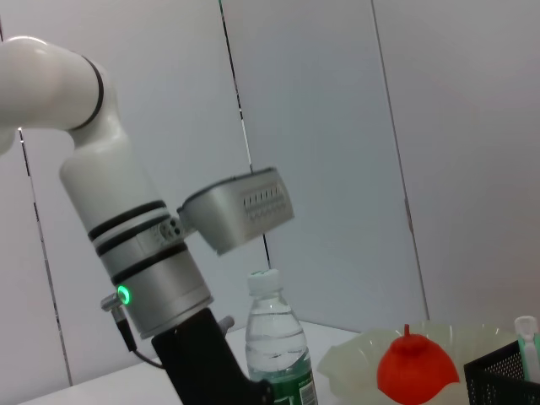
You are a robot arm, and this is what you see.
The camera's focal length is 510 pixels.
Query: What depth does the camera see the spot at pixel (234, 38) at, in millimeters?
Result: 1011
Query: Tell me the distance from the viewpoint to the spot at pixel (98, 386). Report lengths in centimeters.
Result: 82.2
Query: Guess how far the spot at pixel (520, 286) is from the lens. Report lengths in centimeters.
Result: 58.6
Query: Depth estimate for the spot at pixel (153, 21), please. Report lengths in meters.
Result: 0.963
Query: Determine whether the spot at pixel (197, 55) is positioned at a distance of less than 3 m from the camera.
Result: Yes.
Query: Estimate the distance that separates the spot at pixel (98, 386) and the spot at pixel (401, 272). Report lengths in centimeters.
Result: 50.9
